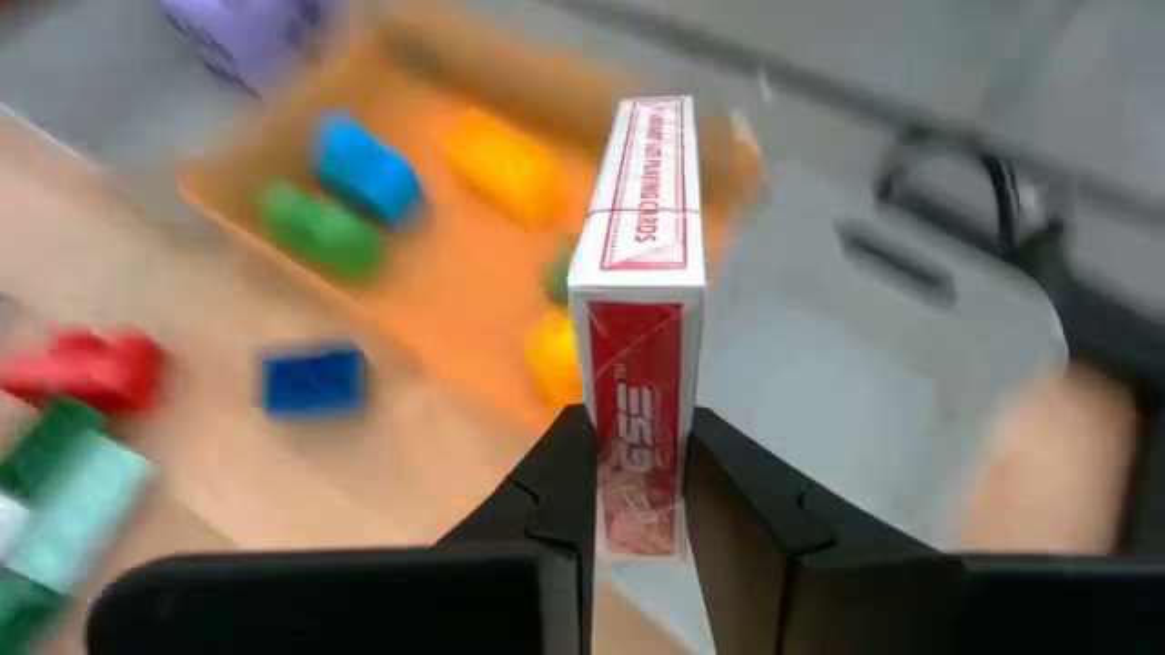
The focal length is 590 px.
Q: Working leftmost-first in the camera view, which should be grasped before the other, the purple die located at (252,37) or the red-and-white card pack located at (638,266)?
A: the purple die
Q: Looking at the front of a transparency of this image, is the red-and-white card pack located at (638,266) on the right or left of the purple die located at (252,37)?
A: right
Q: Comparing closeness to the camera, which of these claims is accurate: the purple die located at (252,37) is nearer or the red-and-white card pack located at (638,266) is nearer?
A: the red-and-white card pack is nearer
Q: With pixel rows counted downward from the top edge, which has the smaller row number, the purple die located at (252,37) or the red-and-white card pack located at (638,266)?
A: the purple die
